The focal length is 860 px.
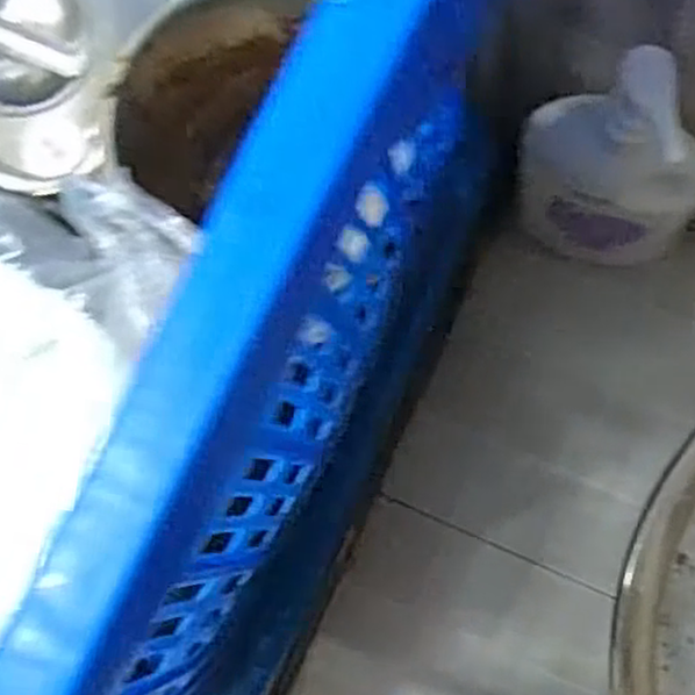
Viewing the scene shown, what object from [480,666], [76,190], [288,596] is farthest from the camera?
[480,666]

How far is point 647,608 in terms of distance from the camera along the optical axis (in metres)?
0.51

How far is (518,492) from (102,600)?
21.60 inches

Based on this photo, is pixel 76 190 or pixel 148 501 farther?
pixel 76 190

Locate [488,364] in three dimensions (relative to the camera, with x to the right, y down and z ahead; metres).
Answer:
(0.116, 0.015, 0.698)

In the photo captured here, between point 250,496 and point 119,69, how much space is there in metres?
0.21

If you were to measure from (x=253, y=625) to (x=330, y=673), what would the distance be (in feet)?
0.67

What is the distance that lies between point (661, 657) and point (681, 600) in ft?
0.13

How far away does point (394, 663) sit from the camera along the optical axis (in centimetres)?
67.0

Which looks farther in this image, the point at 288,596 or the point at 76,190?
the point at 288,596

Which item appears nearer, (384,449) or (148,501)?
(148,501)

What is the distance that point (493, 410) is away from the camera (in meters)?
0.70

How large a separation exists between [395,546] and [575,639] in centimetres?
16.2

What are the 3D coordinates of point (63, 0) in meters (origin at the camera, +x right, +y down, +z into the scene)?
(-0.131, -0.159, 0.449)

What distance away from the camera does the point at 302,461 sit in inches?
14.85

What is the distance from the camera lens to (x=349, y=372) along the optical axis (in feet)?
1.29

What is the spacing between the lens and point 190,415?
178 millimetres

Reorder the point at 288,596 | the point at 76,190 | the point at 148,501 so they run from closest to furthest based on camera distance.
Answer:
the point at 148,501
the point at 76,190
the point at 288,596

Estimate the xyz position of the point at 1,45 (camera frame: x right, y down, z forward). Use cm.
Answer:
(-16.5, -14.3, 46.5)

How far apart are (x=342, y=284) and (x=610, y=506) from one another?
1.351 ft

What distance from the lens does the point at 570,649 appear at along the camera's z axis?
0.65m

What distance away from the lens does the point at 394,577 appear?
0.68m

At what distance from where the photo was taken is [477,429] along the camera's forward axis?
0.70m
